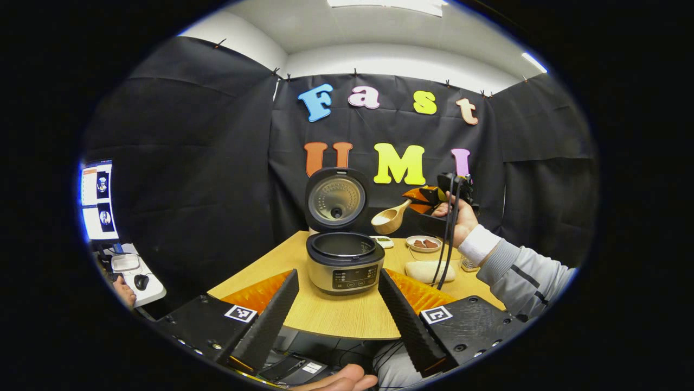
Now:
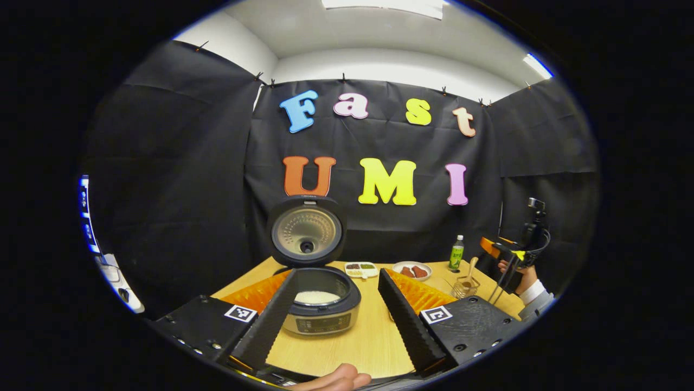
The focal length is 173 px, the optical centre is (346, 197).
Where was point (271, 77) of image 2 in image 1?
[286, 72]
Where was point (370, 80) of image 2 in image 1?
[380, 74]
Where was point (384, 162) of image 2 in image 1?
[395, 146]
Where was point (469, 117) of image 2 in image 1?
[472, 107]
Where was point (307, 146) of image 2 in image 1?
[326, 133]
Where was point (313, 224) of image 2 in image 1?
[342, 192]
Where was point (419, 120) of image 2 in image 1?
[425, 110]
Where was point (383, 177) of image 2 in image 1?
[395, 160]
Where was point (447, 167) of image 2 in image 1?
[452, 151]
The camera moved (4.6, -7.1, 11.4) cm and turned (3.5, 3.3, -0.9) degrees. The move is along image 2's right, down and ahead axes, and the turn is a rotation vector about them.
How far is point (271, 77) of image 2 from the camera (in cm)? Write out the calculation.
Match in image 1: (286, 72)
Lens distortion: too large to triangulate
Estimated depth ~ 98.6 cm
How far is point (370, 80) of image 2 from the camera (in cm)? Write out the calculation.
Match in image 1: (380, 74)
Lens distortion: too large to triangulate
Estimated depth ~ 98.3 cm
